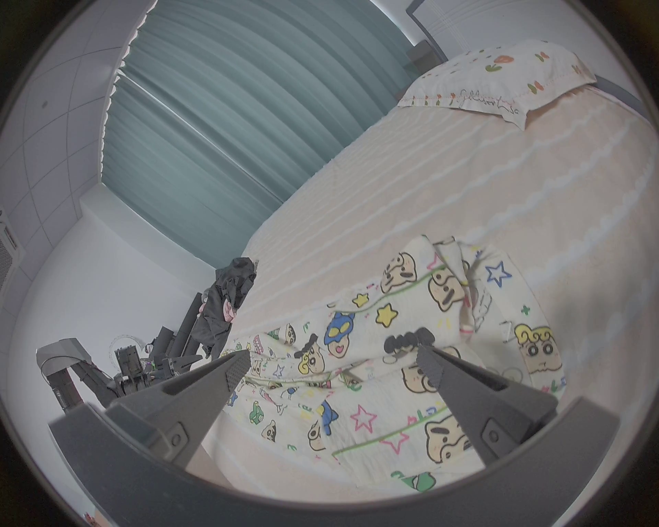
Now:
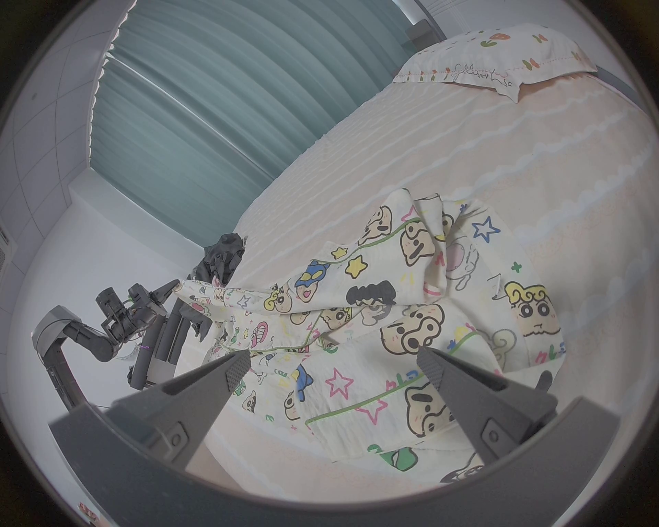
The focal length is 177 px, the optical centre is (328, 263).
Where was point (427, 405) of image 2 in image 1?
[445, 436]
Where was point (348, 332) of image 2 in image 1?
[368, 369]
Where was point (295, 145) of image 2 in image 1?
[302, 169]
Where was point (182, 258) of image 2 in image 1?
[193, 277]
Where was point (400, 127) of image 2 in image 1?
[409, 157]
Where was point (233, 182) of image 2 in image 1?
[243, 204]
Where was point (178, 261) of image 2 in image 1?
[189, 280]
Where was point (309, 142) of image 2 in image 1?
[316, 166]
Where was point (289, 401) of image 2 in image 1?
[313, 433]
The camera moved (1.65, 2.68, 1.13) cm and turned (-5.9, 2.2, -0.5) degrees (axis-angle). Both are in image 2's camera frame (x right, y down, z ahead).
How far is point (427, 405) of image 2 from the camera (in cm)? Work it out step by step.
Match in image 1: (445, 436)
Lens distortion: too large to triangulate
Depth ≈ 8.1 cm
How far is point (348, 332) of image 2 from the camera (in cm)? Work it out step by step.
Match in image 1: (368, 369)
Lens distortion: too large to triangulate
Depth ≈ 17.8 cm
